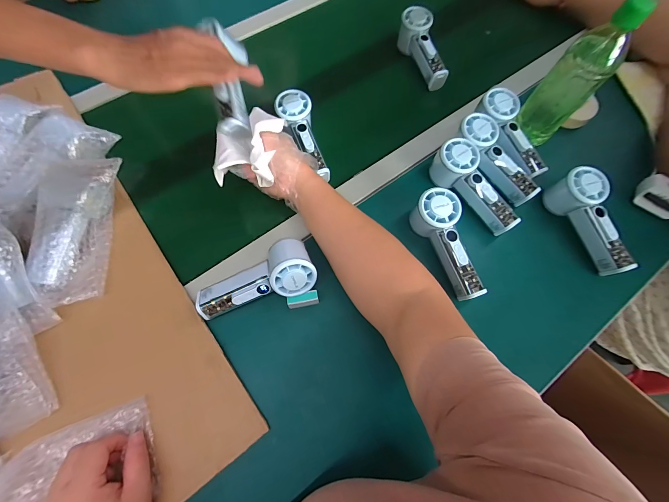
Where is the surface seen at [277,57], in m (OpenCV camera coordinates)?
(-0.204, -0.688, 1.063)

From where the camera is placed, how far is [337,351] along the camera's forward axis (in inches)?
15.62

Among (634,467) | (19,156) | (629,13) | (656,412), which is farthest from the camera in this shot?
(634,467)

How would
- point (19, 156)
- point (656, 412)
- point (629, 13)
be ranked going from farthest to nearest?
point (656, 412) > point (19, 156) > point (629, 13)

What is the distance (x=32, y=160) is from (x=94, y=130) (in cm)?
8.9

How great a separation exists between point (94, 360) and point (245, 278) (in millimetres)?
210

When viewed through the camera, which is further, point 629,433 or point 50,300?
point 629,433

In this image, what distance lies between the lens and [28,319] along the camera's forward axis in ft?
1.203

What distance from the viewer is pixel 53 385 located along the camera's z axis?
35.4cm

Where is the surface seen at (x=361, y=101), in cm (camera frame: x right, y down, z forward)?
(6.2, -34.7, 69.5)

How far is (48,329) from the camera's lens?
374 millimetres

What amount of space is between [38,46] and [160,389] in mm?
406

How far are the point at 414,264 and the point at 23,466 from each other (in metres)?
0.472

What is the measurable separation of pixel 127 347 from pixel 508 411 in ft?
1.389

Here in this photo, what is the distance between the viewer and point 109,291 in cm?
40.3

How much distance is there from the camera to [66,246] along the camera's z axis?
1.277ft

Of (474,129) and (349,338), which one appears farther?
(474,129)

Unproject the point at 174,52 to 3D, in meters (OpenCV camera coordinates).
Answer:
(-0.186, -0.230, 0.348)

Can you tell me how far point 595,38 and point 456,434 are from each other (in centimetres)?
48.0

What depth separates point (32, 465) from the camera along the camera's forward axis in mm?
315

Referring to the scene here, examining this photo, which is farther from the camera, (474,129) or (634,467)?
(634,467)

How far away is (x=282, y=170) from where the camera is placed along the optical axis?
40.1cm

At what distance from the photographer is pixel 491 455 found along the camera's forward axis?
0.201 m
